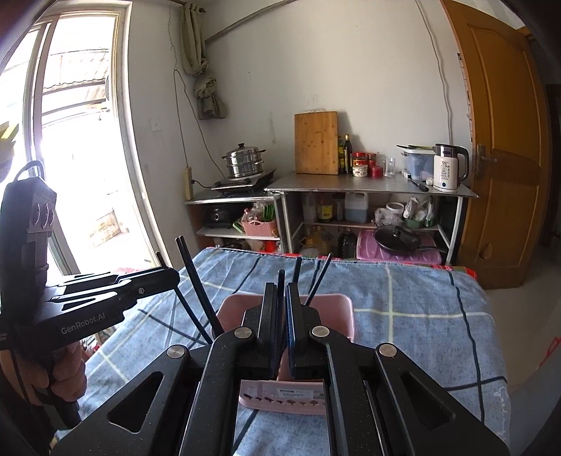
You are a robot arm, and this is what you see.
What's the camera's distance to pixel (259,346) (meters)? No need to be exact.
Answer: 0.07 m
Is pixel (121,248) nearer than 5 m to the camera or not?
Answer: yes
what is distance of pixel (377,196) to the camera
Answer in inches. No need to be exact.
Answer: 54 in
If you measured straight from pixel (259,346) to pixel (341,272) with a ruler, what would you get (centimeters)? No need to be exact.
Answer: 42 cm
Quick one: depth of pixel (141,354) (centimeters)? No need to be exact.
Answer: 31 cm
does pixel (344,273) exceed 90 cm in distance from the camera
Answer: no
